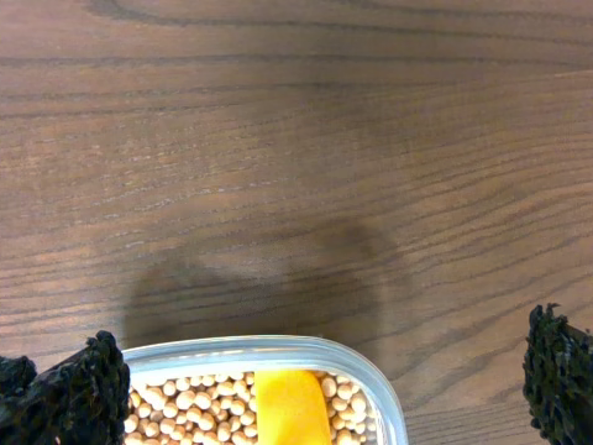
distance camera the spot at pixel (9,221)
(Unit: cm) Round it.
23 centimeters
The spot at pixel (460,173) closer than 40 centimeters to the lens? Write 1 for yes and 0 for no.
1
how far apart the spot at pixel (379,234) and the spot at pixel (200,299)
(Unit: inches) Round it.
4 inches
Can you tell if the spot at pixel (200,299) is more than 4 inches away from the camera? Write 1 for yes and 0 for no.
1
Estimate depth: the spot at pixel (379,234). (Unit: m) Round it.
0.23 meters
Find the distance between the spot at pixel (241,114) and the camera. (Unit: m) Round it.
0.23 meters
